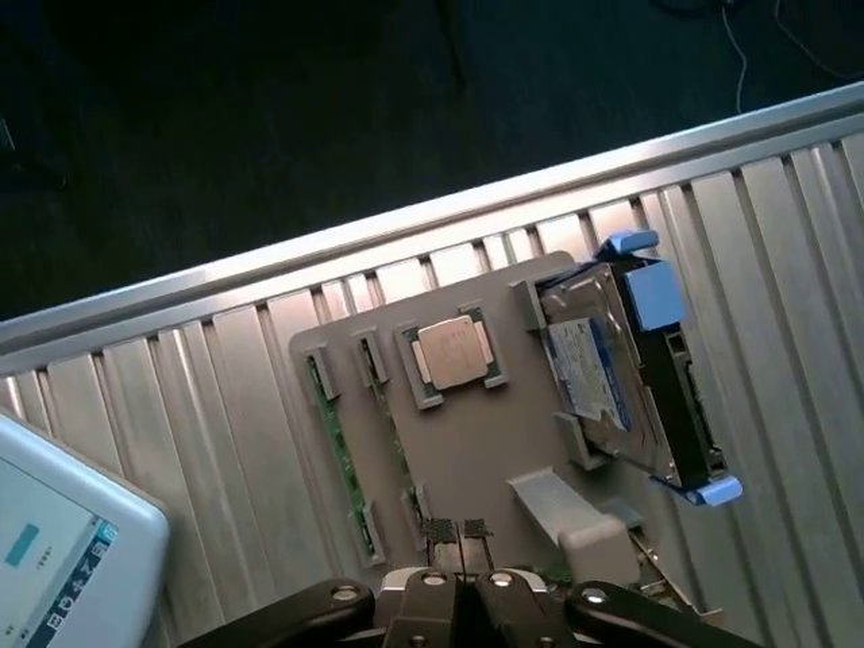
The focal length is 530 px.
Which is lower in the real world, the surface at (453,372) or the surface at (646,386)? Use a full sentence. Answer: Of the surface at (453,372) and the surface at (646,386), the surface at (453,372) is lower.
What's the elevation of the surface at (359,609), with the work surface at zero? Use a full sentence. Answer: Measured up from the work surface, the surface at (359,609) is at 28.0 cm.
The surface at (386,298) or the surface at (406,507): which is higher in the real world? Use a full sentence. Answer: Of the surface at (386,298) and the surface at (406,507), the surface at (406,507) is higher.
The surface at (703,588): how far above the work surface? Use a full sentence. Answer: Measured up from the work surface, the surface at (703,588) is at 0.0 cm.
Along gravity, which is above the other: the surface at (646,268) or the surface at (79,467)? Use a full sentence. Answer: The one that's higher is the surface at (646,268).
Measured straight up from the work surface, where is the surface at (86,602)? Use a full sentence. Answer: Relative to the work surface, the height of the surface at (86,602) is 3.7 cm.
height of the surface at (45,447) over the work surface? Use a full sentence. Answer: Measured up from the work surface, the surface at (45,447) is at 3.9 cm.
